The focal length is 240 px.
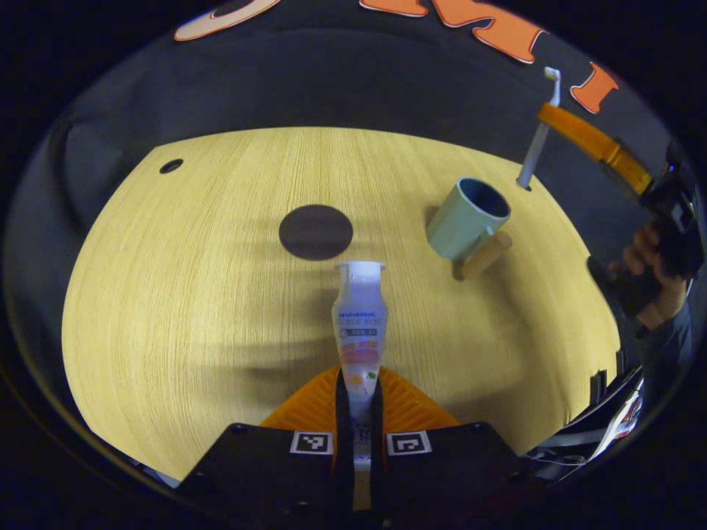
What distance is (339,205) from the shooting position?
30.2 cm

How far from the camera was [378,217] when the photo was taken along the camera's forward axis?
11.81 inches

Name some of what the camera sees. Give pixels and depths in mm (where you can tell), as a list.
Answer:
- blue-green cup (469, 218)
- wooden counter (182, 309): 190 mm
- dark round coaster (315, 232): 269 mm
- toothpaste (359, 324)

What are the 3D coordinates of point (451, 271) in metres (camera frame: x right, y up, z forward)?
(0.119, -0.010, 0.267)

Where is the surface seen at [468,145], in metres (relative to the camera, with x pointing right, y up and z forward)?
(0.324, 0.390, 0.526)

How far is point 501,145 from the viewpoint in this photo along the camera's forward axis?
0.508 m

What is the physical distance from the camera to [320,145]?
0.391 metres

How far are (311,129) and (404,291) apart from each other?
17.51 inches

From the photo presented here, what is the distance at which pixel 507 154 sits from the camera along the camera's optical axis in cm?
54.3

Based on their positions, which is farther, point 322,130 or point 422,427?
point 322,130

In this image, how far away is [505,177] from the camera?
1.600ft

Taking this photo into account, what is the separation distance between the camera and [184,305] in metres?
0.193

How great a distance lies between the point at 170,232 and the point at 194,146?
0.294 metres

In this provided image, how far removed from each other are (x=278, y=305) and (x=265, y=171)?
9.69 inches

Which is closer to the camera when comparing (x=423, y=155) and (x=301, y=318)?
(x=301, y=318)

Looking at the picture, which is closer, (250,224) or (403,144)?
(250,224)

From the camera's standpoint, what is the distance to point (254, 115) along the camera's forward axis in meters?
0.379

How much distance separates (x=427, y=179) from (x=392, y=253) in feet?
0.703
